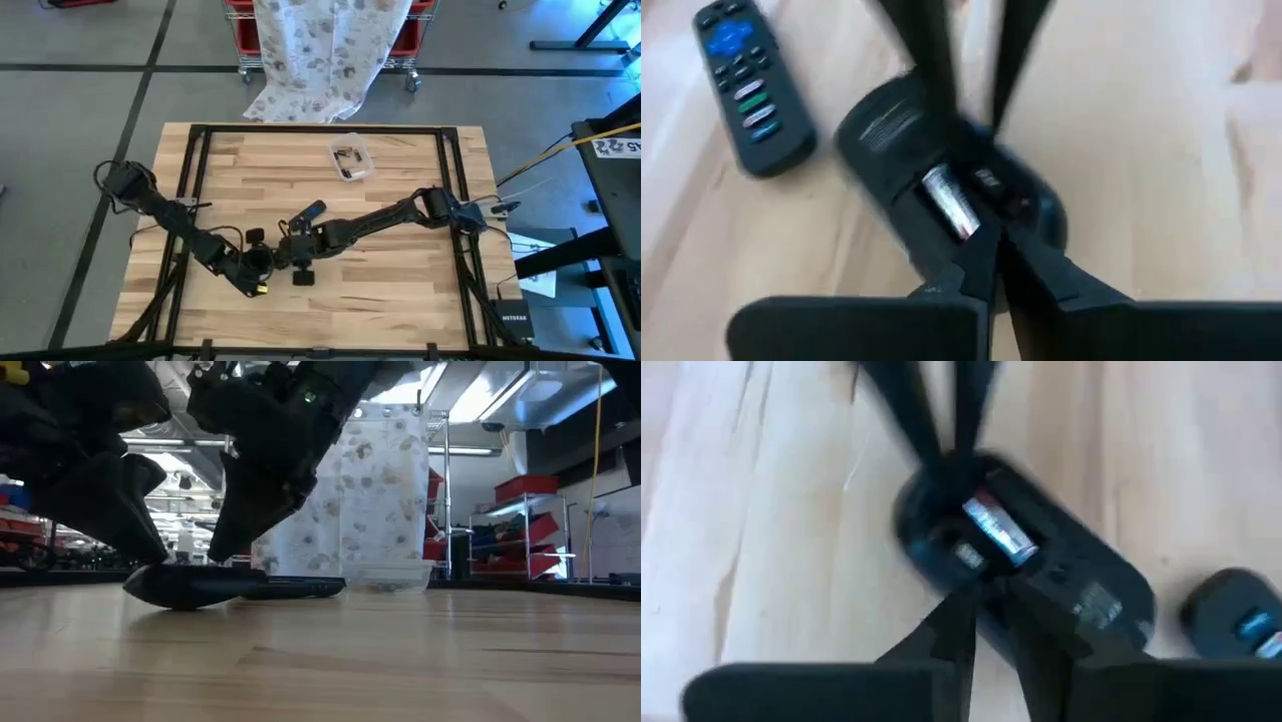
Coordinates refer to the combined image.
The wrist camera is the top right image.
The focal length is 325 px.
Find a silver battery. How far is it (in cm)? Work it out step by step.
Location: (945, 201)
Edges: (940, 209), (965, 194)
Span in pixels = sqrt((965 - 940)^2 + (209 - 194)^2) = 29 px
Real span: about 1.0 cm
Distance from the camera = focal length * real span / span in pixels = 325 * 1.0 / 29 = 11.2 cm
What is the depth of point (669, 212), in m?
0.171
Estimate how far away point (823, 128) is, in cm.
18.0
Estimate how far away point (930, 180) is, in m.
0.125
